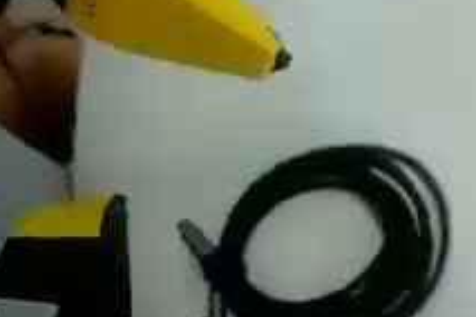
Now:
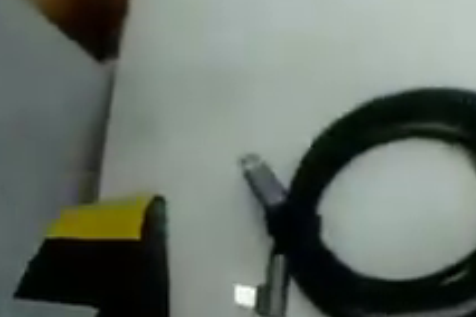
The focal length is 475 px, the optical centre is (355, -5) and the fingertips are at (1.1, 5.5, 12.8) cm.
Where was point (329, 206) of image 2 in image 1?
[251, 253]
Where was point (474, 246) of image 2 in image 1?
[368, 264]
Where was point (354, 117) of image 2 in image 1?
[265, 180]
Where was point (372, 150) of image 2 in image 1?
[280, 204]
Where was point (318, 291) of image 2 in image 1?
out of view
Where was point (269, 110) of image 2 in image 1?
[199, 184]
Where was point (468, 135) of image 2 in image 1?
[354, 181]
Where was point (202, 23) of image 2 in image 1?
[138, 120]
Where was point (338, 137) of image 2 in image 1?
[252, 197]
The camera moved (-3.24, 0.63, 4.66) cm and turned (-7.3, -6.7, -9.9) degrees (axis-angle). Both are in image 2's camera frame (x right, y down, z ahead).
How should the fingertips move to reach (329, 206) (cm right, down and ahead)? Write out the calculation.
Same point in image 1: (251, 253)
Lens distortion: too large to triangulate
Depth by eye ≈ 16.9 cm
Right of the camera ≈ -1.0 cm
Down from the camera ≈ 8.1 cm
Offset = (right, down, depth) − fingertips = (-1.0, 8.1, 16.9) − (1.1, 5.5, 12.8) = (-2.1, 2.6, 4.1) cm
Would closing now pinch that exact spot? no
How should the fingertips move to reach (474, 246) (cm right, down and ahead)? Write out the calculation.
Same point in image 1: (368, 264)
Lens distortion: too large to triangulate
Depth by eye ≈ 14.9 cm
Right of the camera ≈ 4.3 cm
Down from the camera ≈ 9.0 cm
Offset = (right, down, depth) − fingertips = (4.3, 9.0, 14.9) − (1.1, 5.5, 12.8) = (3.2, 3.5, 2.1) cm
Would closing now pinch that exact spot? no
